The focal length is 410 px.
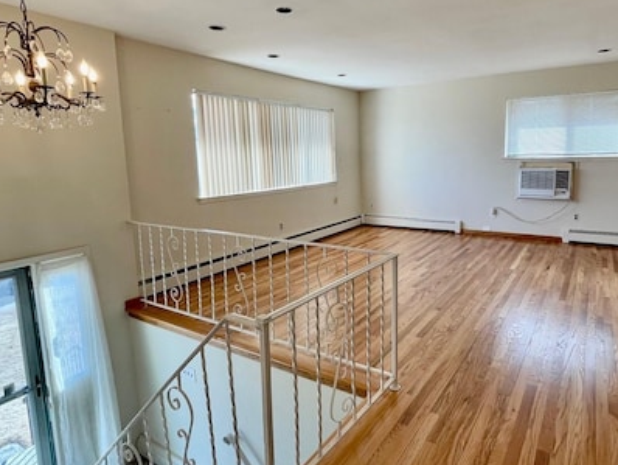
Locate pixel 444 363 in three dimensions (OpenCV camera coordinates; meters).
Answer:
(0.95, 0.88, 2.76)

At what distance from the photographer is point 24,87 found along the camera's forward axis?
2.21 meters

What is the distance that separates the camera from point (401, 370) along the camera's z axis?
8.94 feet

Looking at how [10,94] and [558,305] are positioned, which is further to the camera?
[558,305]

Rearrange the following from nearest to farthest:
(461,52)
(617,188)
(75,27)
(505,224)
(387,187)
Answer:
(75,27)
(461,52)
(617,188)
(505,224)
(387,187)

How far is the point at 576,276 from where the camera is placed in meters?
4.30

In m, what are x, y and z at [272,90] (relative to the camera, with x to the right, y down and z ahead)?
(-0.46, -1.96, 5.52)

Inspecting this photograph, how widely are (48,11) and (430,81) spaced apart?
5089 mm

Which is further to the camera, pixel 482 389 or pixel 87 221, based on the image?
pixel 87 221

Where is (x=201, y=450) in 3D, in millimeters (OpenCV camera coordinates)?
(-923, 1912, 3869)

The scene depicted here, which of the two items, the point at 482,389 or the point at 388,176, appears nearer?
the point at 482,389

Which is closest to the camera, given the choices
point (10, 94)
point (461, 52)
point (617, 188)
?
point (10, 94)

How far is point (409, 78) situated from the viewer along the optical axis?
6.00m

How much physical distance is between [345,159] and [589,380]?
17.3 feet

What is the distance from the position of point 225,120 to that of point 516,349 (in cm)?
390

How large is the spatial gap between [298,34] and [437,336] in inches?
116

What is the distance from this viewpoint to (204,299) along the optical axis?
431 cm

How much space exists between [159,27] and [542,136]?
16.9ft

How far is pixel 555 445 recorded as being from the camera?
6.41 ft

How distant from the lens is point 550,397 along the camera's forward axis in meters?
2.32

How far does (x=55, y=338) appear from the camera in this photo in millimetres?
3618

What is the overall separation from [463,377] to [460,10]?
8.98 ft

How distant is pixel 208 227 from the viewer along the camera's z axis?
190 inches
